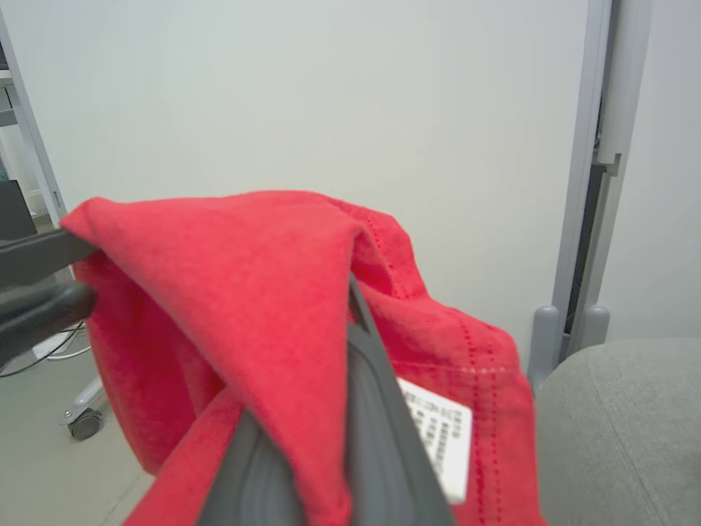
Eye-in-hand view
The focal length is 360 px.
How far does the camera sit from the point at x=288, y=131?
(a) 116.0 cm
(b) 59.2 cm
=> b
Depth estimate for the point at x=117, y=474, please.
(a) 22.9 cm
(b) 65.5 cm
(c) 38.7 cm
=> b
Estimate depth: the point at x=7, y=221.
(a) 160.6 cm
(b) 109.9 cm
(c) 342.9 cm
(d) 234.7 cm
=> a
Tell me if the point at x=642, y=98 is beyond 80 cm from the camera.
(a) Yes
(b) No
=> b
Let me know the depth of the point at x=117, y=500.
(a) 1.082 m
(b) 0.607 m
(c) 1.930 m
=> b
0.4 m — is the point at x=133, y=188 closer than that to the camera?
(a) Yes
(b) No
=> b
